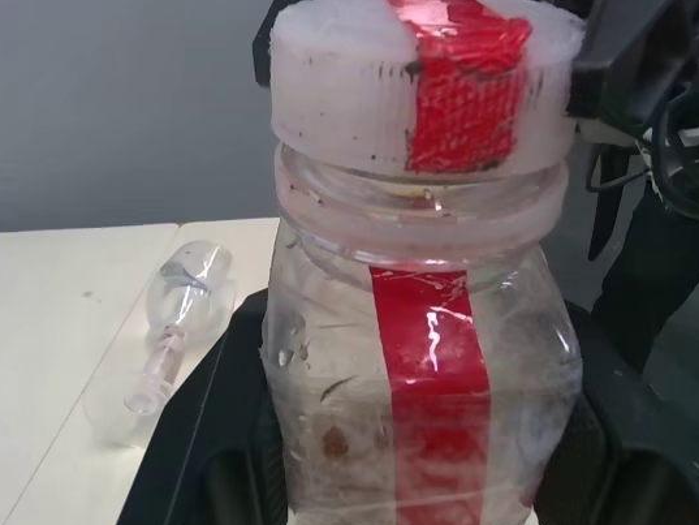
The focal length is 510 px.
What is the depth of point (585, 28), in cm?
6.1
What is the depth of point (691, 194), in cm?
25.0
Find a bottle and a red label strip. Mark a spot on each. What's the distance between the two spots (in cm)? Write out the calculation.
Bottle: pixel (422, 356), depth ≈ 5.9 cm
Red label strip: pixel (457, 112), depth ≈ 5.4 cm
Gap across the image ≈ 2.7 cm
Depth gap = 5.9 − 5.4 = 0.5 cm
Straight-line distance = √(gap across the image² + depth gap²) = √(2.7² + 0.5²) = 2.7 cm
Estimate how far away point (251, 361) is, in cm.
6.8
